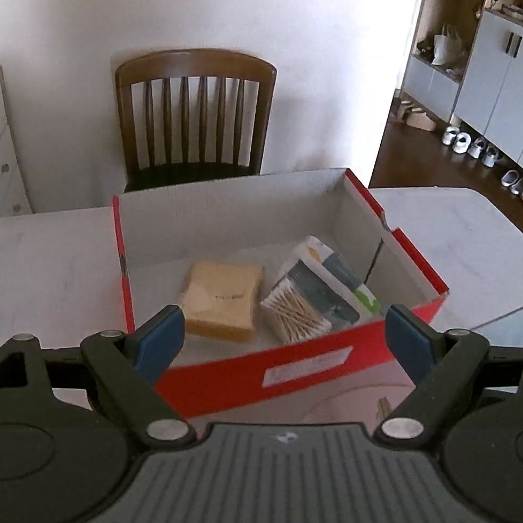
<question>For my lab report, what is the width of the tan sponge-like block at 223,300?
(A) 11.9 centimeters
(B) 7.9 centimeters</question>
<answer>B</answer>
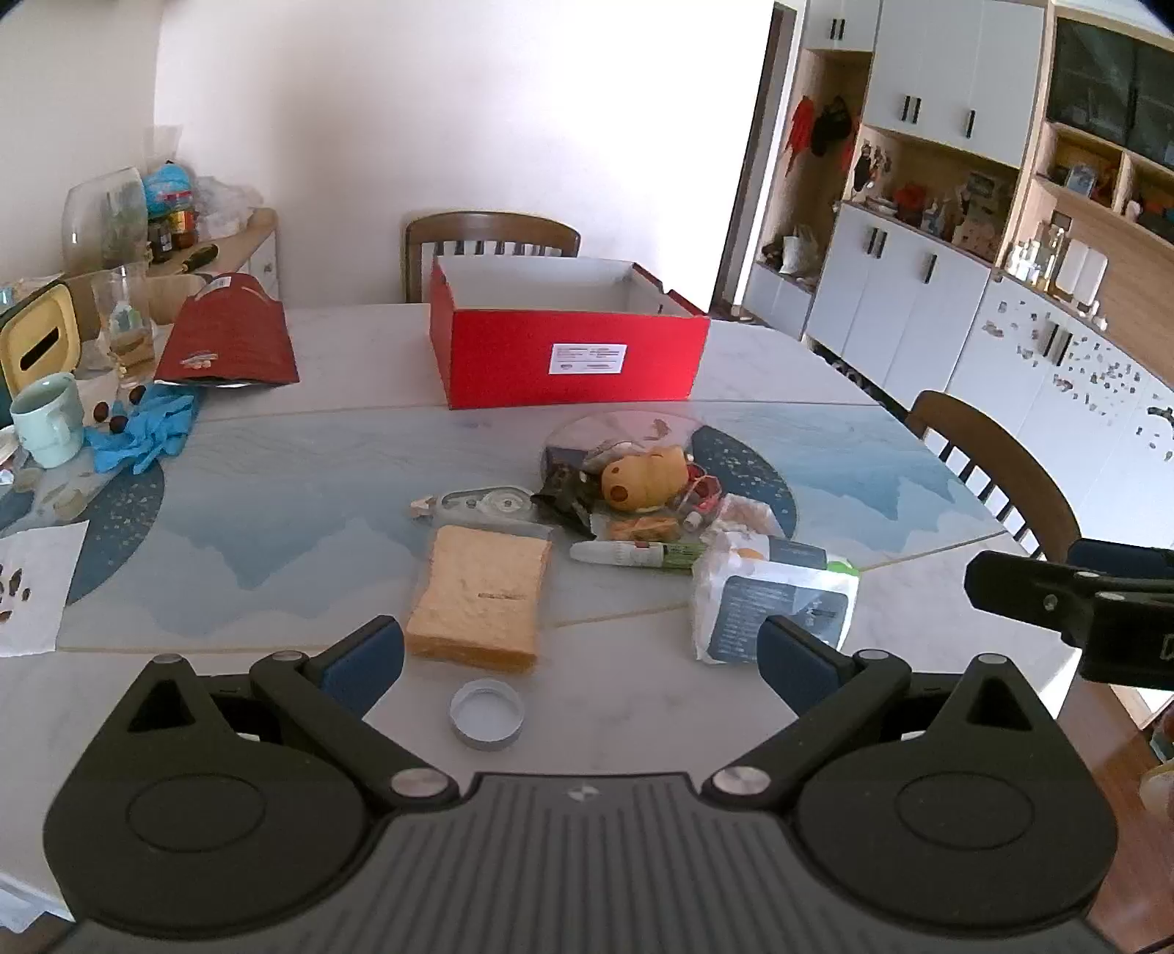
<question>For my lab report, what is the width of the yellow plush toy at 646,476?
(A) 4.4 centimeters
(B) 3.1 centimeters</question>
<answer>A</answer>
